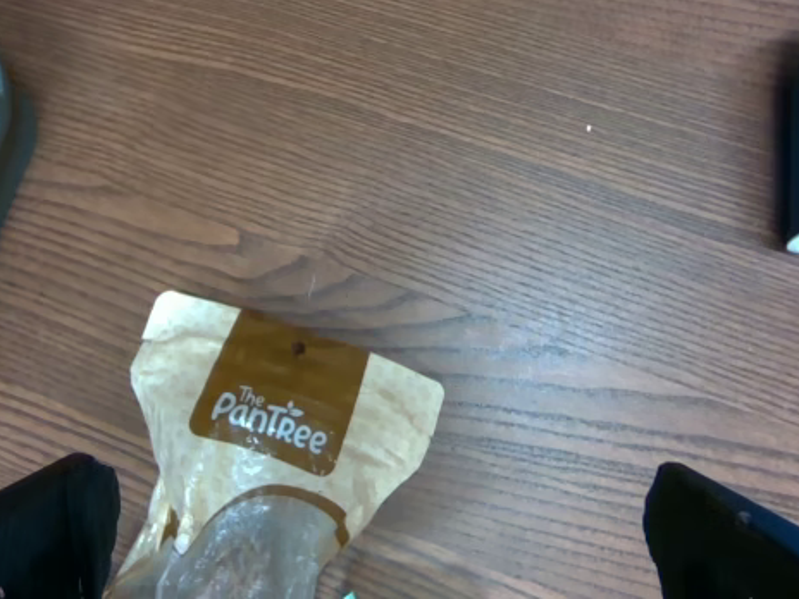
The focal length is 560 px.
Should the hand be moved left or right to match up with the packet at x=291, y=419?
left
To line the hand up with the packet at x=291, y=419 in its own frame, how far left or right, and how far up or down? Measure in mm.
left: 37; down: 91
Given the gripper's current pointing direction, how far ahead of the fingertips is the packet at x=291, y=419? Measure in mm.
130
